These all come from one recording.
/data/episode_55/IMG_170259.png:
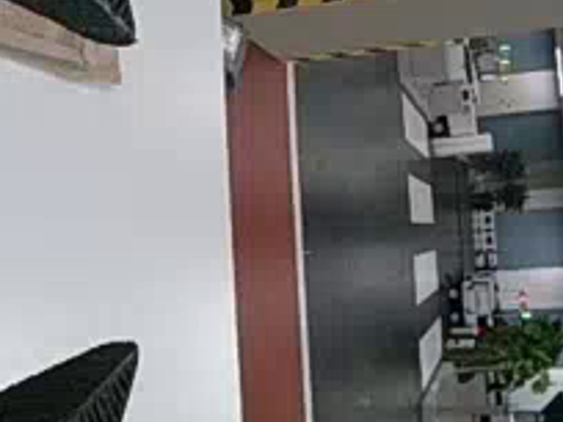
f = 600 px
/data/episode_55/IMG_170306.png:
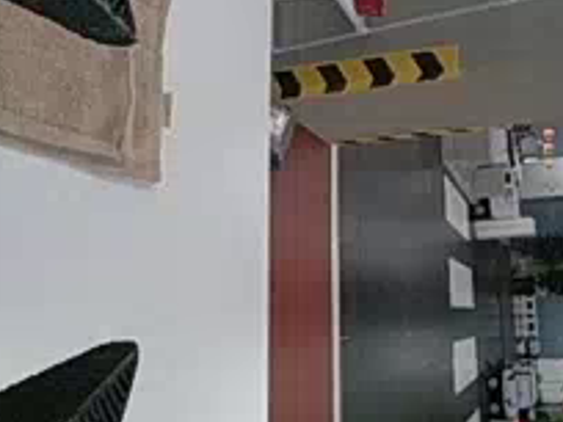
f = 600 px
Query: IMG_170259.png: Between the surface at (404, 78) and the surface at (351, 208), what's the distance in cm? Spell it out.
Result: three hundred three centimetres
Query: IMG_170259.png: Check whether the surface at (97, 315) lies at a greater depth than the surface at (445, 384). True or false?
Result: false
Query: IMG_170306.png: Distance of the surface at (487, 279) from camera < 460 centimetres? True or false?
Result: false
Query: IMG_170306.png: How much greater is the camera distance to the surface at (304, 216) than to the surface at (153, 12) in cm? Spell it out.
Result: two hundred forty-four centimetres
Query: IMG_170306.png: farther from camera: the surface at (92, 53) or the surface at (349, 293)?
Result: the surface at (349, 293)
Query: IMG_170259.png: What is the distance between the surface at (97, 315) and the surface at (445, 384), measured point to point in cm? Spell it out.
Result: seven hundred eighty centimetres
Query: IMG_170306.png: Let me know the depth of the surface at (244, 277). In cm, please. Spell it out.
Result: fifty-three centimetres
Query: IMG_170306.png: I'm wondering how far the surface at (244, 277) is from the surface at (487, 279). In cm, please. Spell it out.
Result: nine hundred sixty-seven centimetres
